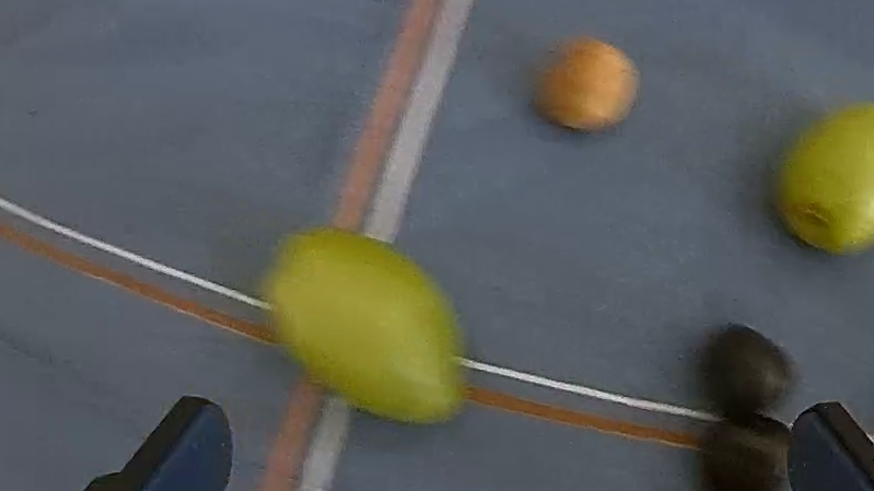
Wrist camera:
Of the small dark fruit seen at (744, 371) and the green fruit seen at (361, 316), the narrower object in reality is the small dark fruit.
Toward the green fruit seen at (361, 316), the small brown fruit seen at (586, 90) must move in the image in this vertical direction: down.
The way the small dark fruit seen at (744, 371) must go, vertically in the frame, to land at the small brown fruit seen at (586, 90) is up.
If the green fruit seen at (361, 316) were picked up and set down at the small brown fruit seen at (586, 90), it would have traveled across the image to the right.
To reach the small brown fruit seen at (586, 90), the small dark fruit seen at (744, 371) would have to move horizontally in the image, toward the left.
